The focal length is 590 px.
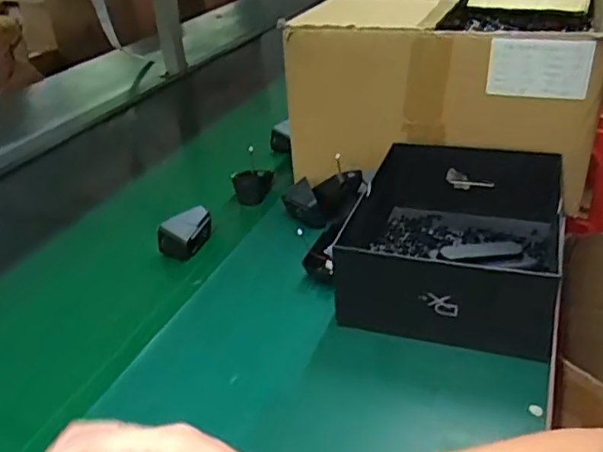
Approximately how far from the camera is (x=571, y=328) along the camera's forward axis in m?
1.06

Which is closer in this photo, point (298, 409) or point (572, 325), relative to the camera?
point (298, 409)

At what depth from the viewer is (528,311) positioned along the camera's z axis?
481 millimetres

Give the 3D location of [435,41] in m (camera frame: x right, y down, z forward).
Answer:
(0.144, -0.197, 0.636)

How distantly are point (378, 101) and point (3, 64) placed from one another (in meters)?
1.83

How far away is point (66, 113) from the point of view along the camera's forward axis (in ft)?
6.02

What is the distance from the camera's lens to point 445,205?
722 mm

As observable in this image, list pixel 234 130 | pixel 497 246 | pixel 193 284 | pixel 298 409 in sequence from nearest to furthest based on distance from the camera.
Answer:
pixel 298 409
pixel 497 246
pixel 193 284
pixel 234 130

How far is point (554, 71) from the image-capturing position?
0.62 m

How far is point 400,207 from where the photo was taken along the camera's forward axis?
73.4cm

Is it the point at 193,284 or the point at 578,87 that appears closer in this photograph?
the point at 578,87

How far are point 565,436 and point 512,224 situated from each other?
0.36m

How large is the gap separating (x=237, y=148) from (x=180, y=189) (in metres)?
0.19

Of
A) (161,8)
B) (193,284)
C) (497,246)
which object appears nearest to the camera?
(497,246)

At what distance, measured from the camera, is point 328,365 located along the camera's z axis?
0.51m

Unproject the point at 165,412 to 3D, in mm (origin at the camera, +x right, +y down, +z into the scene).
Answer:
(-113, 156, 496)

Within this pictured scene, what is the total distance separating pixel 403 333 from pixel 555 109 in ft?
1.04

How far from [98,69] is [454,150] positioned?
132.3 cm

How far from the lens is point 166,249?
2.306 ft

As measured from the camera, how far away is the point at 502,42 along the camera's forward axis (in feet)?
2.06

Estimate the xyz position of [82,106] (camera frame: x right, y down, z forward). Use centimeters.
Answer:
(-66.1, -36.2, 179.6)

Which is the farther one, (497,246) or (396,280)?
(497,246)

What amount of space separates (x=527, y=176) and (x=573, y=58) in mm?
133
